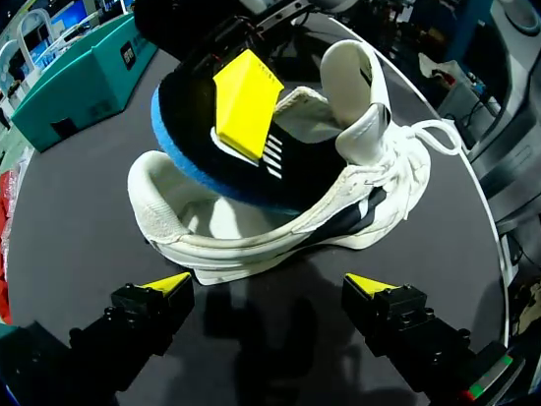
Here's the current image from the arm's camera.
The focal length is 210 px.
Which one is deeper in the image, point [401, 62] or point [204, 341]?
Point [401, 62]
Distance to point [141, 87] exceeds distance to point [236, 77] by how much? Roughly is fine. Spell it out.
Two hundred forty-two millimetres
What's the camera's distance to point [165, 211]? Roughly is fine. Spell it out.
Ninety-three millimetres
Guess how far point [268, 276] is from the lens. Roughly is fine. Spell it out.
One hundred eighty-four millimetres
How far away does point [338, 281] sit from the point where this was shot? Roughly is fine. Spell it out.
One hundred eighty-two millimetres
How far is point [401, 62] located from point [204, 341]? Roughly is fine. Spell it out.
Three thousand three hundred forty-five millimetres
